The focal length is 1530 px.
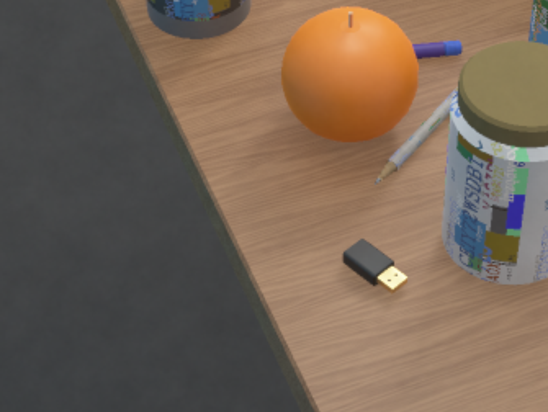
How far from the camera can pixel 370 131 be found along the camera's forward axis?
890 mm

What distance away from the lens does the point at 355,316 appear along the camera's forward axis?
0.830 metres

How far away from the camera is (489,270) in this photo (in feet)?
2.723

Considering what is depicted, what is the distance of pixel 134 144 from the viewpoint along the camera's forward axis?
183.4 cm
